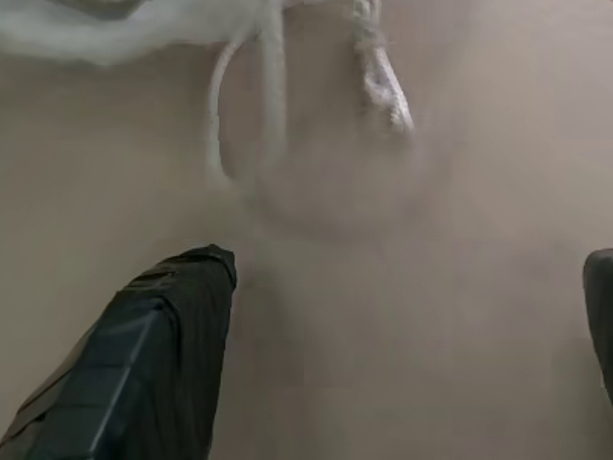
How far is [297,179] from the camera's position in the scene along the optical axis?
4.75 inches

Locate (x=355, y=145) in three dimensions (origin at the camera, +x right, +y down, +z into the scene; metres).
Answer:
(0.010, -0.017, 0.125)

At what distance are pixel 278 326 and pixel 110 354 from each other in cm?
4.4

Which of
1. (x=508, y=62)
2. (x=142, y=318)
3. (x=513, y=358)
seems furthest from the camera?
(x=508, y=62)

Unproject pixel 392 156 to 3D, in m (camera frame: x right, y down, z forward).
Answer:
(0.018, -0.015, 0.123)

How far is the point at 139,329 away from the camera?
0.068 m

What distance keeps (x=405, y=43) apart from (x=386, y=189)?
0.131ft

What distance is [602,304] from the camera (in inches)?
3.56

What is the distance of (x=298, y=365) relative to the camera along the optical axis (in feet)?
0.334

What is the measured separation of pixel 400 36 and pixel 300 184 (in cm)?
4.7

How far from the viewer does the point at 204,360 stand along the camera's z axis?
0.083 meters

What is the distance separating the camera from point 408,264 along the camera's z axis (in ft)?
0.364

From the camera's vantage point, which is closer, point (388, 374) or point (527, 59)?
point (388, 374)

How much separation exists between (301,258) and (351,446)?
3.5 cm

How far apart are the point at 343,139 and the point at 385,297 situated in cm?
3.6

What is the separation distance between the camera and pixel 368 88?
0.429 ft

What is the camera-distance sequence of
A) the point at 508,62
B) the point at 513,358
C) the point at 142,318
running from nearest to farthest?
the point at 142,318, the point at 513,358, the point at 508,62

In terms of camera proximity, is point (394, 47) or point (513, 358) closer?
point (513, 358)

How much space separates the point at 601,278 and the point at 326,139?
0.059 meters

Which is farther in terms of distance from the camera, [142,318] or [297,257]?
[297,257]

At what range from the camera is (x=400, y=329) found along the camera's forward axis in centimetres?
10.4

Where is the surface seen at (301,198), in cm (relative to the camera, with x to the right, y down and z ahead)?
(-0.1, -0.6, 11.9)

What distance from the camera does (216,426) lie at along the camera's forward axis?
3.73 inches
